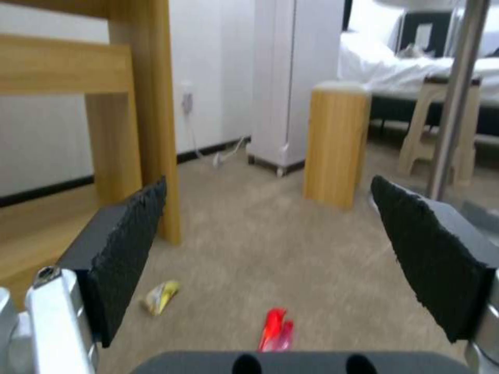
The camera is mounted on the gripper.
The yellow wrapper at pixel (161, 294) has a width of 5.1 cm.
